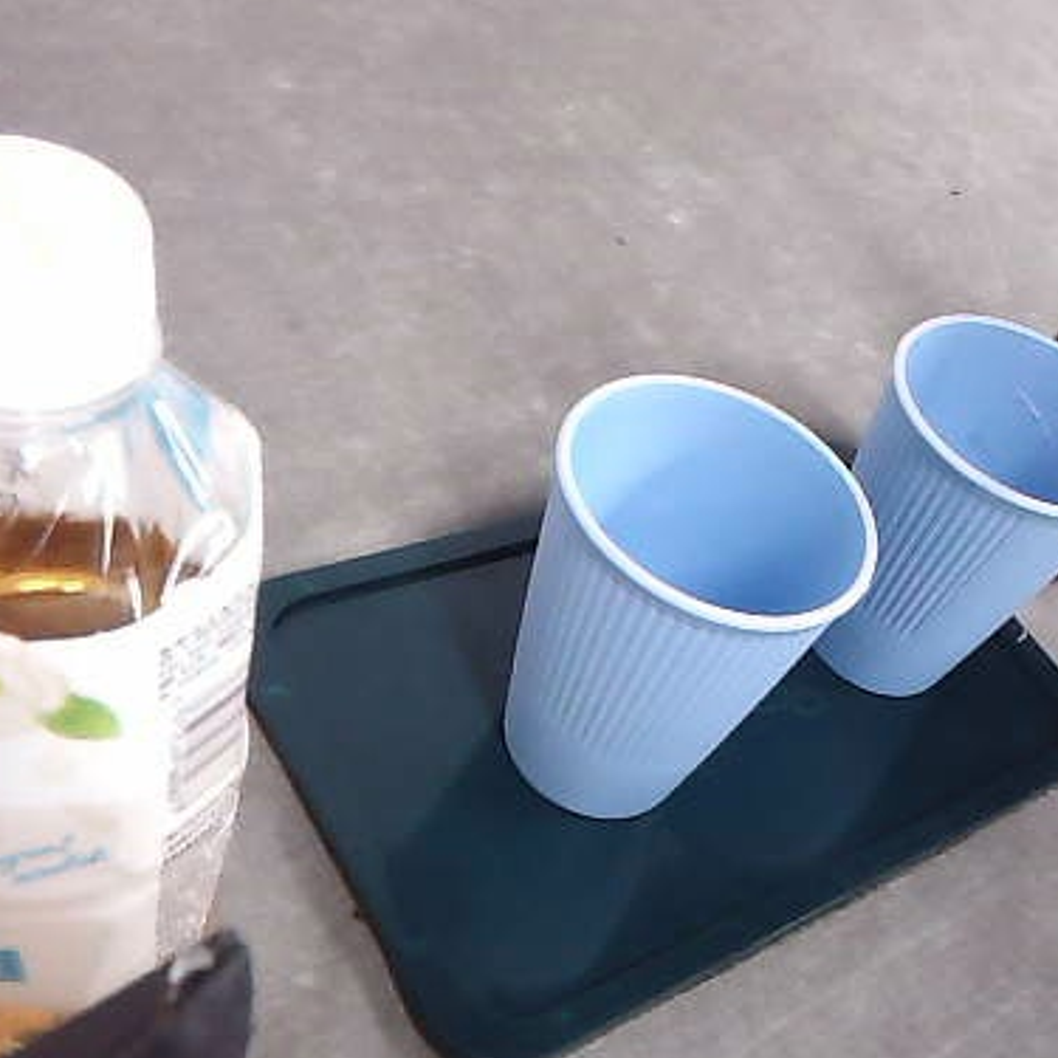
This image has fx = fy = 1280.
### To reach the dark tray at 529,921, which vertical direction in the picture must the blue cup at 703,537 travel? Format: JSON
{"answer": "down"}

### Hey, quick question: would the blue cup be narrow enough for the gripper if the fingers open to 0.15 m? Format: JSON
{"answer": true}

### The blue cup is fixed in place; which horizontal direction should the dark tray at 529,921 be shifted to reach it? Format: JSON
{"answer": "right"}

